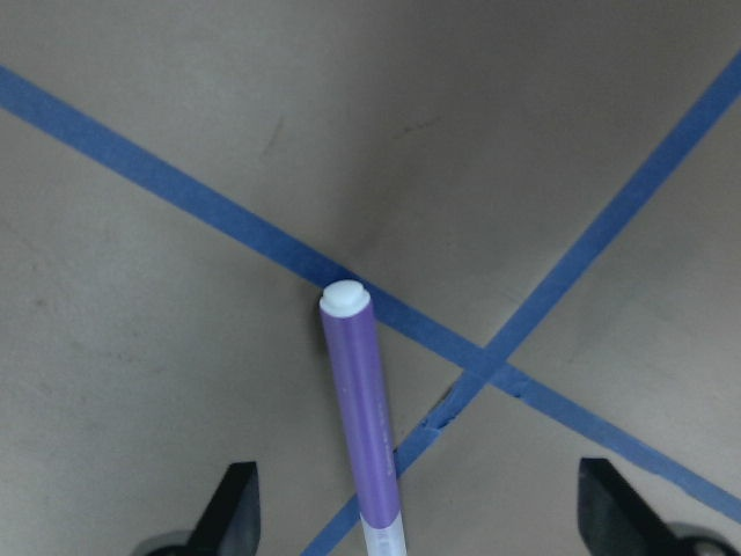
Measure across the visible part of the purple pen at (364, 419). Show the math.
Real span: about 1.6 cm
Edges: (343, 423), (388, 415)
Span in pixels = sqrt((388 - 343)^2 + (423 - 415)^2) = 46 px
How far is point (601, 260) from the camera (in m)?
0.17
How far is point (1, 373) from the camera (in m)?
0.17
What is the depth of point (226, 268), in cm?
16.3
